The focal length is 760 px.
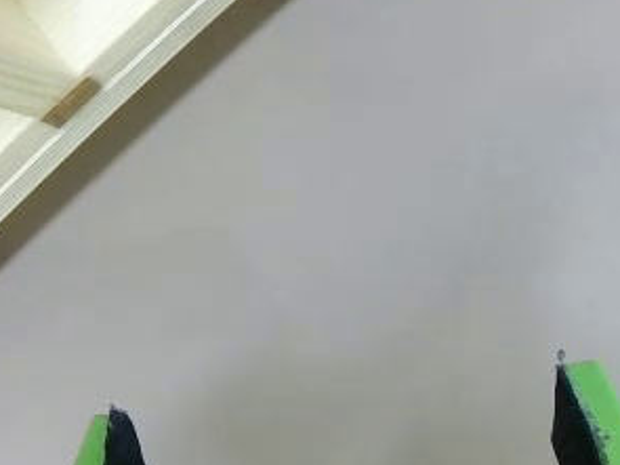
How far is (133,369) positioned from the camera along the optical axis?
0.28 meters

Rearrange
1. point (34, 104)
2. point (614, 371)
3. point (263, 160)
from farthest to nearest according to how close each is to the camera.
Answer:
point (263, 160) → point (614, 371) → point (34, 104)

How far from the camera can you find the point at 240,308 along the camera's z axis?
0.27 metres

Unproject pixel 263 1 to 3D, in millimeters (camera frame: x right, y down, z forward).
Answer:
(-16, -84, 267)

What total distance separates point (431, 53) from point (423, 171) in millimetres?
41

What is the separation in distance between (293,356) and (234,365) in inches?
0.86

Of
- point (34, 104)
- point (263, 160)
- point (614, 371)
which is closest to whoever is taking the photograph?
point (34, 104)

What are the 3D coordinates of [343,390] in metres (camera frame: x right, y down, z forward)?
(0.012, 0.055, 0.261)

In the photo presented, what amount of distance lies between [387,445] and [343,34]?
0.14 m

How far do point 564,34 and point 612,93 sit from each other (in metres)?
0.03

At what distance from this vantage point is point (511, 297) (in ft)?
0.82

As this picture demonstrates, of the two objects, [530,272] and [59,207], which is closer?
[530,272]

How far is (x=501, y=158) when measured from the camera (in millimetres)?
250

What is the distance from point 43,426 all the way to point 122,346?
0.167ft

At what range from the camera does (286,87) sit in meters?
0.27

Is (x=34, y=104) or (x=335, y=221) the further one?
(x=335, y=221)

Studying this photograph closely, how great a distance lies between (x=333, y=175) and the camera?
262 mm

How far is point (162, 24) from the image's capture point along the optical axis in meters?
0.21

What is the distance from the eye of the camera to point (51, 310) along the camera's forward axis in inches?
11.20

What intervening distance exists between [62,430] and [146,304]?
0.06 m

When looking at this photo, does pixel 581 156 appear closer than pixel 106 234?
Yes

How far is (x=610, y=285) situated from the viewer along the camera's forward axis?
0.795 feet

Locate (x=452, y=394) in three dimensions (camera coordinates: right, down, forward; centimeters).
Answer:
(4.9, 5.5, 25.3)
